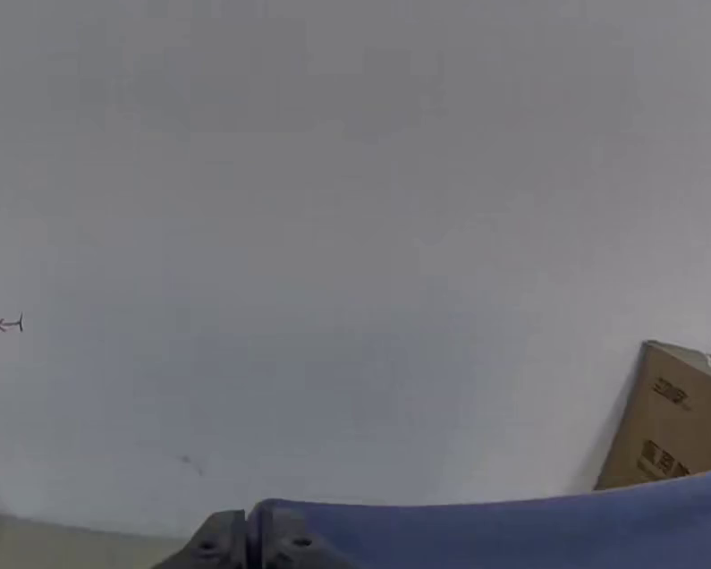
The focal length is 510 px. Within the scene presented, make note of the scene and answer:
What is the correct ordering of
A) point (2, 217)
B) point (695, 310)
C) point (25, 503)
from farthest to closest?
1. point (695, 310)
2. point (25, 503)
3. point (2, 217)

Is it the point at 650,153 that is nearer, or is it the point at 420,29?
the point at 420,29

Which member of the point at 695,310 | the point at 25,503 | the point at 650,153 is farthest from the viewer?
the point at 695,310

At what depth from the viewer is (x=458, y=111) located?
81.4 cm

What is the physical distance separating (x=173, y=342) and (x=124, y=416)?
0.161 m

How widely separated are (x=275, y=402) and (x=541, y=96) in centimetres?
71.1

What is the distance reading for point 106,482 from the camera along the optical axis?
782 millimetres

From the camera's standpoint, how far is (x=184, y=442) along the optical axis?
2.643 feet

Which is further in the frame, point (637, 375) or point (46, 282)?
point (637, 375)

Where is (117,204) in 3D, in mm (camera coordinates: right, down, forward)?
(-351, -124, 698)

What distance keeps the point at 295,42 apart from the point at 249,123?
147 mm

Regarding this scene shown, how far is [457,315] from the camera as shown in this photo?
0.892 m

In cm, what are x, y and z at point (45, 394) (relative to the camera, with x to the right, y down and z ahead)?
(-51.0, 18.3, 72.2)

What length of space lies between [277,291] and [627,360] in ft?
2.581

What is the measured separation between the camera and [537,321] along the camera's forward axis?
944 millimetres

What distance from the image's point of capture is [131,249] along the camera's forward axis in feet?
2.353

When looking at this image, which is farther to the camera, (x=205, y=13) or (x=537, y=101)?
(x=537, y=101)

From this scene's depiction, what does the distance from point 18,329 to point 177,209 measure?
1.087 ft

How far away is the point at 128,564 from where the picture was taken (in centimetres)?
72.7

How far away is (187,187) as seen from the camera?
0.722 m

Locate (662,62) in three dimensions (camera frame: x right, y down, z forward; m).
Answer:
(0.667, -0.460, 0.906)

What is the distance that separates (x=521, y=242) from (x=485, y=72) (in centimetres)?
30.1

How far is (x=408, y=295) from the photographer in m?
0.858
